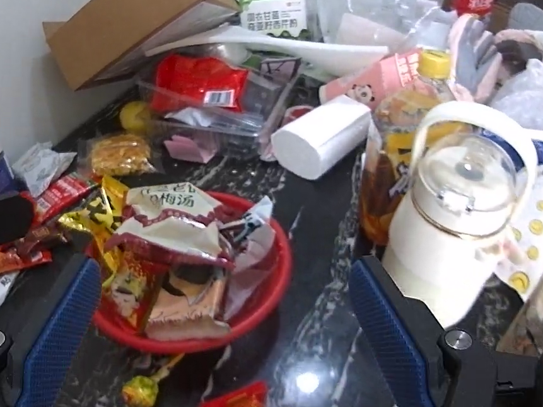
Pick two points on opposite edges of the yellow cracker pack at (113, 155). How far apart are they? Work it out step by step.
Actual size ≈ 9.8 cm
Opposite edges: (84, 159), (152, 150)
Size in pixels = sqrt((152 - 84)^2 + (159 - 150)^2) = 69 px
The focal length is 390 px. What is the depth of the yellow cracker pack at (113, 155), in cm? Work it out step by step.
Distance from the camera = focal length * actual size / size in pixels = 390 * 9.8 / 69 = 55.4 cm
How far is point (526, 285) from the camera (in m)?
0.28
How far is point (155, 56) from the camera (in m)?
0.57
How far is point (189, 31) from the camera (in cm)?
57.6
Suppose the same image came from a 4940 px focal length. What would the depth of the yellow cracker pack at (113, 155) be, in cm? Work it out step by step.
Distance from the camera = focal length * actual size / size in pixels = 4940 * 9.8 / 69 = 701.6 cm
